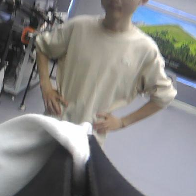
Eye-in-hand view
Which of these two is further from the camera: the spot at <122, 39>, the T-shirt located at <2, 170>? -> The spot at <122, 39> is more distant.
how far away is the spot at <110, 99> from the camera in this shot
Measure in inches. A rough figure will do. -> Around 42 inches.
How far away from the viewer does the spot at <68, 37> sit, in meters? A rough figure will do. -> Close to 1.07 meters.
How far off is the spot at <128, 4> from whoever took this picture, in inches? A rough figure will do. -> 35 inches, roughly.
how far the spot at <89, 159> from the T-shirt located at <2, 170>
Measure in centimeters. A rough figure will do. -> Estimated: 4 centimeters.
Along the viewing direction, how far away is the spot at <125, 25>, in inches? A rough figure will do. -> About 38 inches from the camera.
